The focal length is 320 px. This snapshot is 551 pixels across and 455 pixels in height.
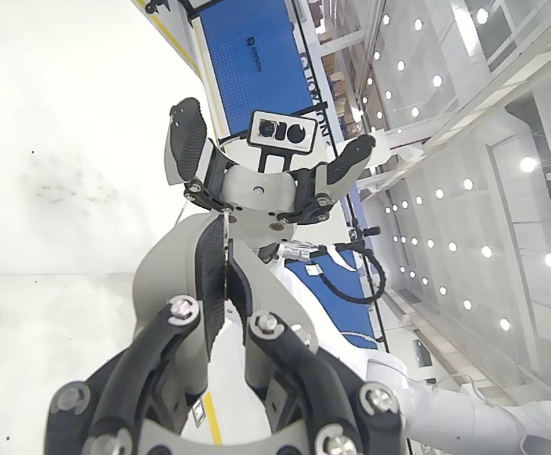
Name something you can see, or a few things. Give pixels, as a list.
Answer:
- key (226, 220)

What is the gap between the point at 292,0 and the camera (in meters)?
3.29

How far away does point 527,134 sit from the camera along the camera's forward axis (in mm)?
4432

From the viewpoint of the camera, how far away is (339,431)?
6.3 centimetres

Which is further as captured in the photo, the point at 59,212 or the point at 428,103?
the point at 428,103

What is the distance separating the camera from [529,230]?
4.76 meters

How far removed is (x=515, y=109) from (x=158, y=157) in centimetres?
543.2

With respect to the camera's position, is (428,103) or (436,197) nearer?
(428,103)

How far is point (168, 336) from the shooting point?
7.3 cm

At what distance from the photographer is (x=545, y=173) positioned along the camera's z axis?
432.4 cm

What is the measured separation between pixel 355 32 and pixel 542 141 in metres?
3.79

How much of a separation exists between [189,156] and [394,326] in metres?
7.41

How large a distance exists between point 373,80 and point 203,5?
4300 mm

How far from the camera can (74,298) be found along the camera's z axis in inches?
9.82

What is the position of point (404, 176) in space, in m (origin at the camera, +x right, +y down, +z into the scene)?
(2.734, -1.075, 7.153)

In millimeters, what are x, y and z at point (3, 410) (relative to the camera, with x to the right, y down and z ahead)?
(-178, 121, 170)

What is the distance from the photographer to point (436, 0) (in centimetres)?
465.7

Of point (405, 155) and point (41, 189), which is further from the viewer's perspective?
point (405, 155)
